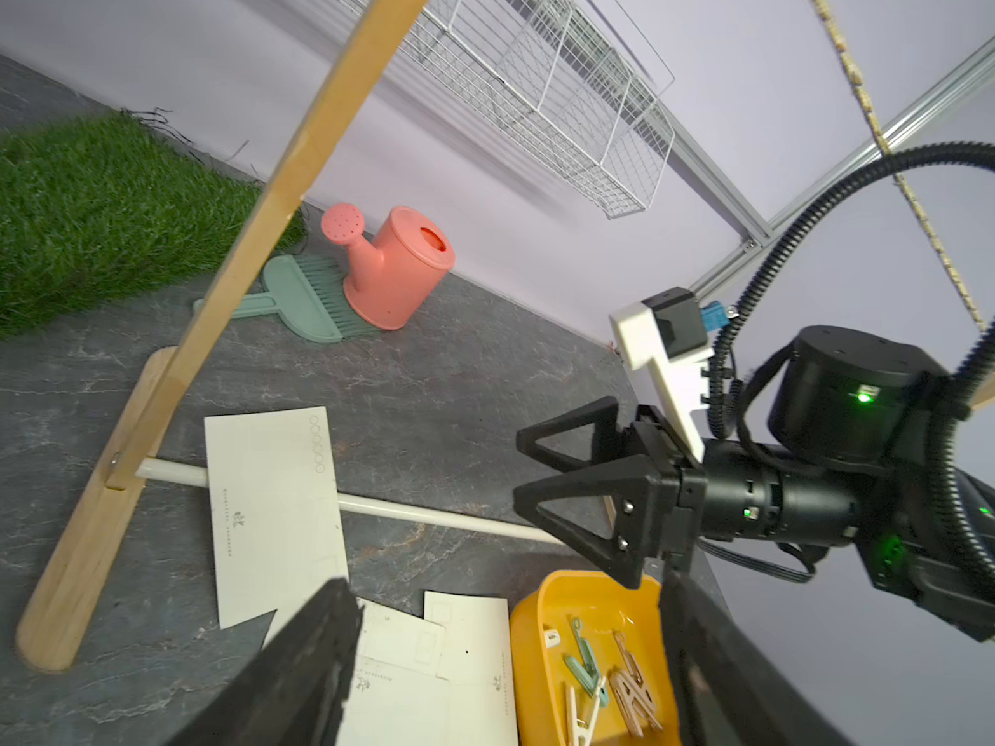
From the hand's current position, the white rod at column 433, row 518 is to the left.
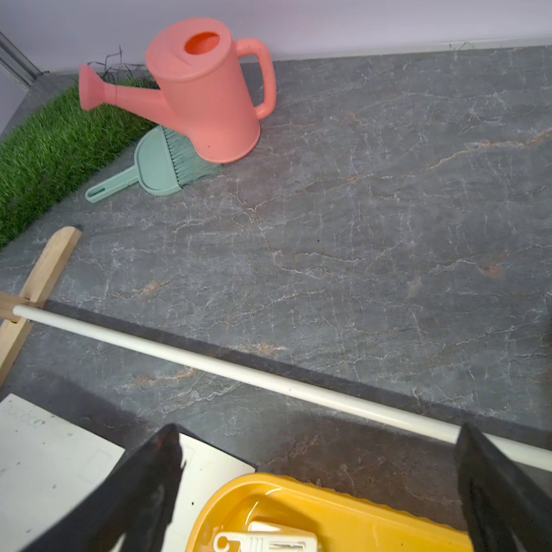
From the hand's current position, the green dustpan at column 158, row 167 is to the left.
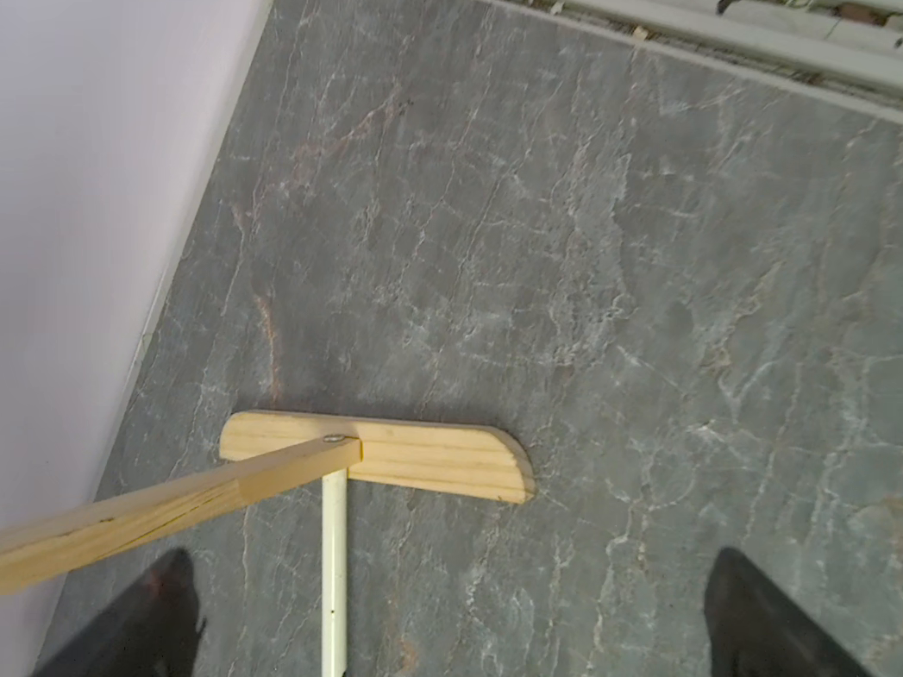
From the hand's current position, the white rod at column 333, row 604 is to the left.
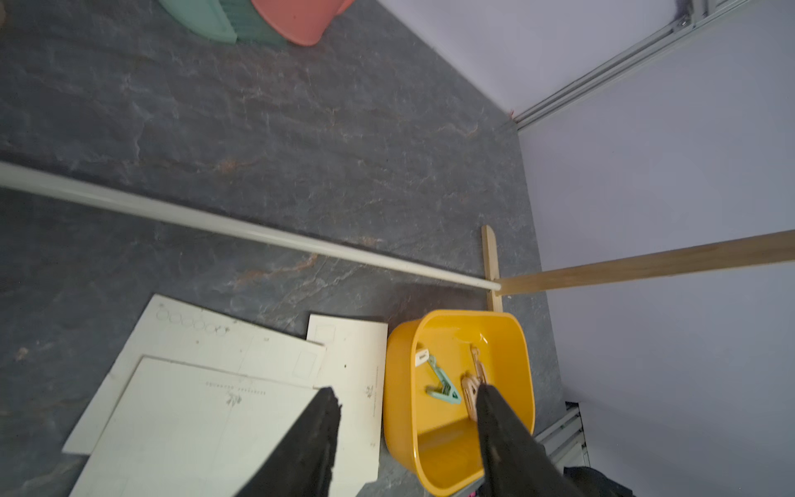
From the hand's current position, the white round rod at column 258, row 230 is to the left.
